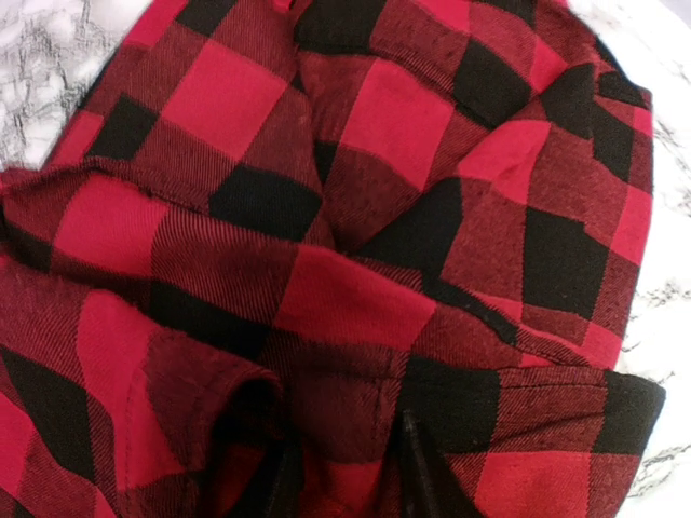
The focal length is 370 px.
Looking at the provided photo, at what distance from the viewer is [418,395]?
0.299 feet

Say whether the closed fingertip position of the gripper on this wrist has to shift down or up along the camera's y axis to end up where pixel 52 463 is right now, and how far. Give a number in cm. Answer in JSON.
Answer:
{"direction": "down", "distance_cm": 2.1}

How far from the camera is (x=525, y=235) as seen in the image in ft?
0.427

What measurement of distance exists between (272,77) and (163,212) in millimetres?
68

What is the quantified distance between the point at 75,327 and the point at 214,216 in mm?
58

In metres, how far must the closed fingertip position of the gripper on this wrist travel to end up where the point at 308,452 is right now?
0.010

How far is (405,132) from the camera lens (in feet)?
0.438

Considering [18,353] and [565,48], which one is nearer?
[18,353]

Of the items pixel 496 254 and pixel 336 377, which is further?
pixel 496 254

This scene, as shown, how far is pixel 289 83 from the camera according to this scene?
0.425 feet

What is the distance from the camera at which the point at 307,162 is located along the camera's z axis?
125mm

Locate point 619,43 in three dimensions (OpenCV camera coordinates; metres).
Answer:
(0.195, -0.147, 0.176)

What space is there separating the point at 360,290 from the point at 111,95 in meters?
0.133

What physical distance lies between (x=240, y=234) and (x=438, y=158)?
0.087 m

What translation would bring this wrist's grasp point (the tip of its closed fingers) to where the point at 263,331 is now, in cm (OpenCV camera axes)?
(-2.1, -3.2, 0.3)

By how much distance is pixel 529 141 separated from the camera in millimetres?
123

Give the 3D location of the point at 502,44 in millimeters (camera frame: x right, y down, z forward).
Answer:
(79, -101, 145)

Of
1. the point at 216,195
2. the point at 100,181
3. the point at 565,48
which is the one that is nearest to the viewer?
the point at 100,181

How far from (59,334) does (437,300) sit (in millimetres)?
100

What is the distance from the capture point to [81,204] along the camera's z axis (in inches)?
3.78

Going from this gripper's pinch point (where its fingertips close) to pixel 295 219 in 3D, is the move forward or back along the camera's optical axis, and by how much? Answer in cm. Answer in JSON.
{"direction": "forward", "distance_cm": 2.4}

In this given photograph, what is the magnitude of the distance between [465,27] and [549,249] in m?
0.105

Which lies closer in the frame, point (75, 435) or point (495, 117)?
point (75, 435)

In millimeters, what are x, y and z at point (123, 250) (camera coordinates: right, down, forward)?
(-59, -2, 92)

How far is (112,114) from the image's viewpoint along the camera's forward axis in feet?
0.409

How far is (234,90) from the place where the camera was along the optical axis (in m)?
0.125

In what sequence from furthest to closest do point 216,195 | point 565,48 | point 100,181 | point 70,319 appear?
1. point 565,48
2. point 216,195
3. point 100,181
4. point 70,319
